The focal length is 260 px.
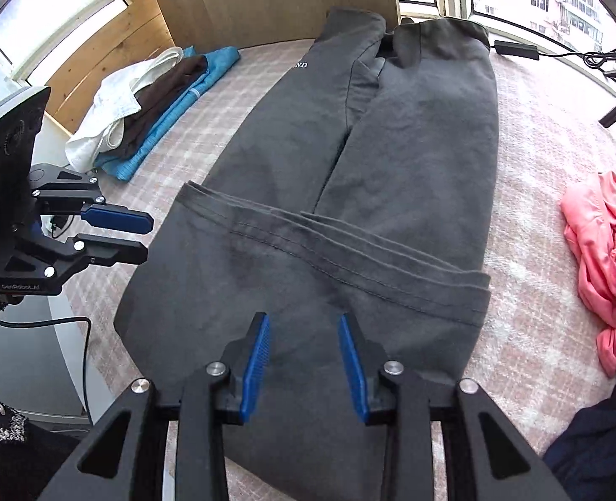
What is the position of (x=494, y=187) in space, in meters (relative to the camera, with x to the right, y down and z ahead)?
(0.122, -0.042, 0.134)

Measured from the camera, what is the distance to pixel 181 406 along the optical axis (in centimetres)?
5.9

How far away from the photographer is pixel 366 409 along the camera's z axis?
0.066 metres

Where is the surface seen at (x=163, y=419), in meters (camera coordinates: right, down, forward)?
(-0.048, 0.057, 0.063)

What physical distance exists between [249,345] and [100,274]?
24.9cm

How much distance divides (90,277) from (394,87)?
0.384 m

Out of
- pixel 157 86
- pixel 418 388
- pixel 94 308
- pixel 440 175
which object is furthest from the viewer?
pixel 157 86

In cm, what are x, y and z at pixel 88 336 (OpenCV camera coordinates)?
(-23.8, 9.3, 19.3)

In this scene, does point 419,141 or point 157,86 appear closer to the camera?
point 419,141

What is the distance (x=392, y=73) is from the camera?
7.88 inches

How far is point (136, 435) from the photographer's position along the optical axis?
44 millimetres

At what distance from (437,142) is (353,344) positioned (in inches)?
5.96

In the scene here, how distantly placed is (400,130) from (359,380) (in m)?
0.169

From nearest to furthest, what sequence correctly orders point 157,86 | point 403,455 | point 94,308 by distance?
point 403,455, point 94,308, point 157,86

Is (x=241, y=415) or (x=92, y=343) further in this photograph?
(x=92, y=343)

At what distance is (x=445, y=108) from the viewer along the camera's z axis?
0.166 metres

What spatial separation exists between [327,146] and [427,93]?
0.106 metres

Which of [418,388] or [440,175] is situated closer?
[418,388]

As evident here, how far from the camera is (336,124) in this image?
191mm

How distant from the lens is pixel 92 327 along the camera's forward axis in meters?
0.198

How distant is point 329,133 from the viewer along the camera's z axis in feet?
0.623

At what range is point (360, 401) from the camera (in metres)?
0.071

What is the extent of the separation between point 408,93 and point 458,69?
0.083 meters
